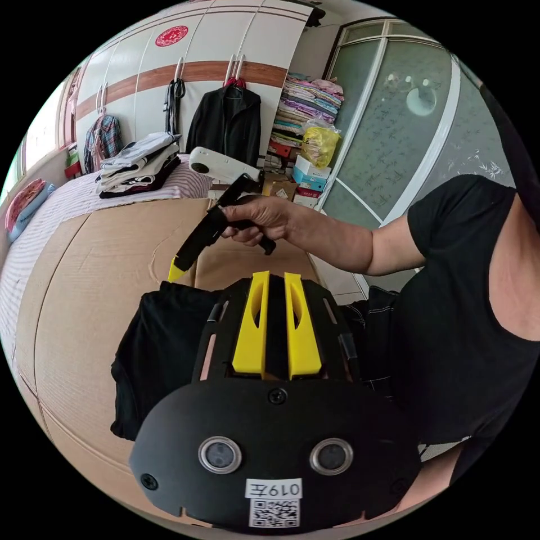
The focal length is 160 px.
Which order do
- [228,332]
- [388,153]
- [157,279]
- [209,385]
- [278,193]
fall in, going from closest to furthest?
[209,385] < [228,332] < [157,279] < [388,153] < [278,193]

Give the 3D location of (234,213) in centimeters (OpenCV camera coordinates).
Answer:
(-5.2, -8.1, 20.1)

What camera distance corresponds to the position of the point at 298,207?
0.790 feet

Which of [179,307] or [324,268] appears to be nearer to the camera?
[179,307]

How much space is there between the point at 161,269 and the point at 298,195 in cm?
180.9

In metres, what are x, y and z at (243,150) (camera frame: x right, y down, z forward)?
(-0.282, -1.170, 1.219)

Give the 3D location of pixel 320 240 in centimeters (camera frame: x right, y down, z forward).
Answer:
(8.4, -5.9, 26.7)

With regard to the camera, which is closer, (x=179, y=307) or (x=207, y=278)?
(x=179, y=307)

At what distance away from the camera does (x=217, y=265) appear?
1.000 ft

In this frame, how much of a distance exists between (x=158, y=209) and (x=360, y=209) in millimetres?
1478

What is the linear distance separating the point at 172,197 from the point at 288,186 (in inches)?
57.50

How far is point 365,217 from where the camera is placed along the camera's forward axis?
47.14 inches

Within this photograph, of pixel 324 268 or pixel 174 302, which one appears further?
pixel 324 268

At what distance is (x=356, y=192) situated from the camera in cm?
124.9

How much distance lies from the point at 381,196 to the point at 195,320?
143.4 centimetres

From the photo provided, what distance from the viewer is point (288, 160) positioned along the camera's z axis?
1.662m

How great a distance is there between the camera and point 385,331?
0.260 metres

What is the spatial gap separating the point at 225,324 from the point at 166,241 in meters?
0.336

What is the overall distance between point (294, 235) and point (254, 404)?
0.246 metres

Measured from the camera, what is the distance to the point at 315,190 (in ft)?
5.524

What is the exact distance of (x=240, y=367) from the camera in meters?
0.061

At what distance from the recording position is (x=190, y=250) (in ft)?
0.692

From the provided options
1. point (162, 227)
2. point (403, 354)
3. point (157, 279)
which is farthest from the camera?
point (162, 227)
